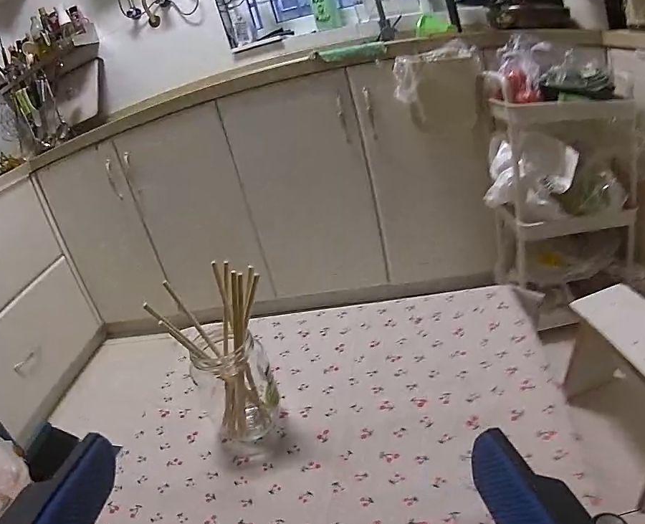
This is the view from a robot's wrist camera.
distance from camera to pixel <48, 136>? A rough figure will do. Pixel <48, 136> sits about 1614 millimetres away.
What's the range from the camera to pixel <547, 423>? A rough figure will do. 380 millimetres, roughly.
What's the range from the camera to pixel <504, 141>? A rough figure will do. I'd say 992 millimetres.
